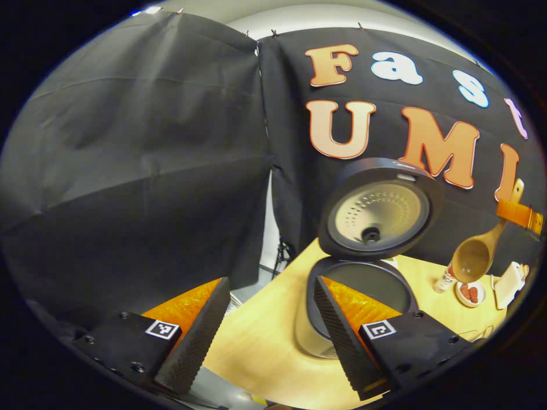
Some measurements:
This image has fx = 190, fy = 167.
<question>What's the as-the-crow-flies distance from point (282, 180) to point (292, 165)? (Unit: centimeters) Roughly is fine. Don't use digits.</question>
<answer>twelve centimetres</answer>
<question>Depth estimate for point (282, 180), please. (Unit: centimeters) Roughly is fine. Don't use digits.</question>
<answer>one hundred eight centimetres</answer>
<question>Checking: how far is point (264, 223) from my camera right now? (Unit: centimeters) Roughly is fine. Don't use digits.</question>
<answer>one hundred twenty-three centimetres</answer>
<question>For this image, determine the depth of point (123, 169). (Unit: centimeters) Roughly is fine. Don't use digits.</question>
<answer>thirty-eight centimetres</answer>
